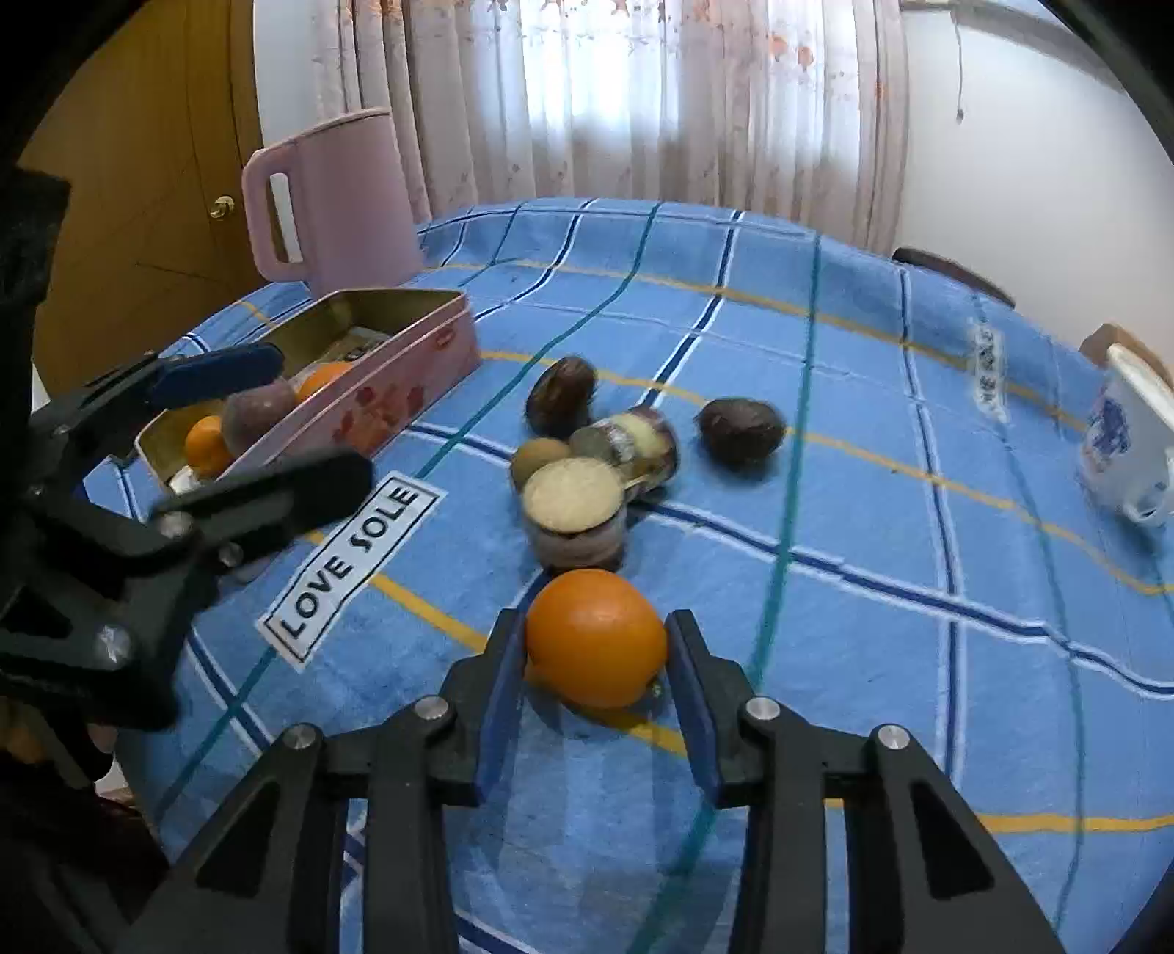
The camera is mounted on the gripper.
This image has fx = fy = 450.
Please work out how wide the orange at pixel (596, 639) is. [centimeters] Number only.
3.8
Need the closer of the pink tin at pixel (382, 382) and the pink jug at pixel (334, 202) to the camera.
pink tin
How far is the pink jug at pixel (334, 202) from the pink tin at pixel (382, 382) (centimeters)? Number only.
32.1
